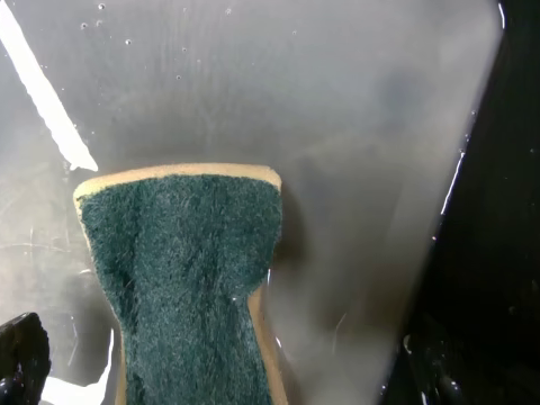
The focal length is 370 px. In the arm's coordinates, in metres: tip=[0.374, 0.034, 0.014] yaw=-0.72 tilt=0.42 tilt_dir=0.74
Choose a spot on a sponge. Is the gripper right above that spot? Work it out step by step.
Sponge: at (181, 219)
Where the gripper would land: (225, 332)
Gap right in the picture ~ -0.012 m
Gap up in the picture ~ 0.030 m
Picture right, in the arm's axes = (cos(yaw), sin(yaw)) = (cos(-0.72), sin(-0.72)) = (0.752, -0.659)
Picture up, in the arm's axes = (-sin(yaw), cos(yaw)) = (0.659, 0.752)
Move = gap right * picture right + gap up * picture up = -0.012 * (0.752, -0.659) + 0.030 * (0.659, 0.752) = (0.011, 0.030) m
Target = tip + move = (0.374, 0.034) + (0.011, 0.030) = (0.385, 0.064) m
Distance to move = sqrt(0.011**2 + 0.030**2) = 0.032 m
Lined up (within 0.02 m)? 0.032 >= 0.02, so no
